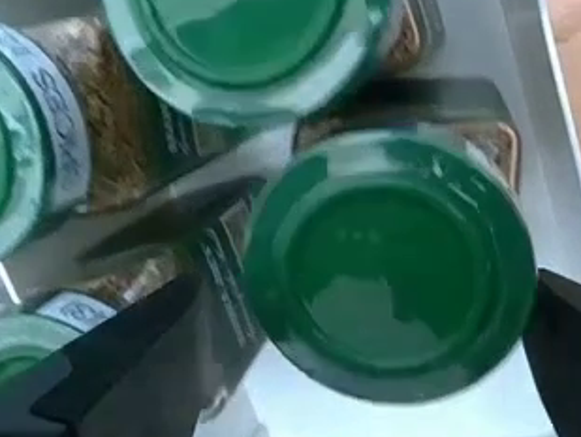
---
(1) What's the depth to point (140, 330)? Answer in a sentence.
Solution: From the viewpoint of this photo, point (140, 330) is 3 in away.
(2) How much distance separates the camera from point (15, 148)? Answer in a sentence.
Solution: As far as I can tell, point (15, 148) is 4 in from the camera.
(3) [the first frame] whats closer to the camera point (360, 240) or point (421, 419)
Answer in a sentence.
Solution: Of the two, point (360, 240) and point (421, 419), the one nearest the camera is point (360, 240).
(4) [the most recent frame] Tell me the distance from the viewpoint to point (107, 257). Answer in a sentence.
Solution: Seen from the camera, point (107, 257) lies at a depth of 6 in.
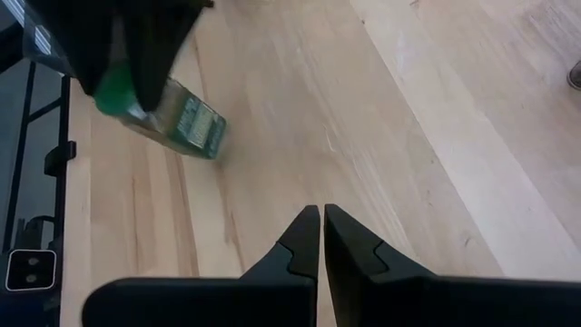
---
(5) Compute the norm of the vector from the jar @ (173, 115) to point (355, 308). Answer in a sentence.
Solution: The real-world distance between the jar @ (173, 115) and point (355, 308) is approximately 8 in.
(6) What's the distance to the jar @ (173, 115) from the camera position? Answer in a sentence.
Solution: Looking through the camera, the jar @ (173, 115) is about 9 in away.
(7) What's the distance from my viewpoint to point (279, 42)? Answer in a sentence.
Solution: The range from the camera to point (279, 42) is 13 in.
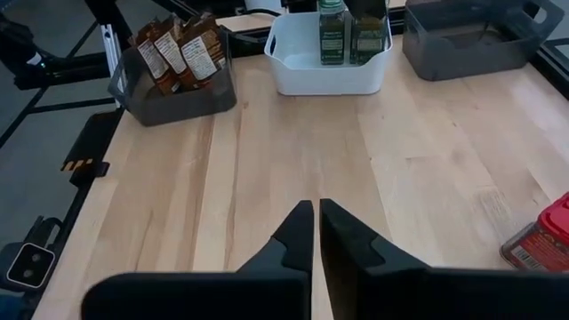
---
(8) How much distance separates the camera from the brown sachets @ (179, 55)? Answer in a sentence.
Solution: The brown sachets @ (179, 55) appear at a camera distance of 19 in.
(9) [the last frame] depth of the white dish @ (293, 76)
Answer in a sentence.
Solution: As far as I can tell, the white dish @ (293, 76) is 18 in from the camera.
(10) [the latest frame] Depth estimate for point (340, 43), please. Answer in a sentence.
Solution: Point (340, 43) lies at roughly 19 in from the camera.
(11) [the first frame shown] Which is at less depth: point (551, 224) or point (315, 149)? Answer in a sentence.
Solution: When point (551, 224) and point (315, 149) are compared by distance to the camera, the closer is point (315, 149).
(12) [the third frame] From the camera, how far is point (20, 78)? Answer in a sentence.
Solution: From where the picture was taken, point (20, 78) is about 25 in away.
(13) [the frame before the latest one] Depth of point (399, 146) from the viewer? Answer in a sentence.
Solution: Relative to the camera, point (399, 146) sits at a depth of 10 in.
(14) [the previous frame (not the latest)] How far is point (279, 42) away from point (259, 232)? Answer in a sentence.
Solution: Point (279, 42) and point (259, 232) sit about 8 in from each other.
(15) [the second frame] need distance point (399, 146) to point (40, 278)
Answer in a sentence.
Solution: A string stretched from point (399, 146) to point (40, 278) would measure 16 in.
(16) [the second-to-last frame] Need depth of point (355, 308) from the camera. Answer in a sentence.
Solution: From the lens, point (355, 308) is about 3 in away.
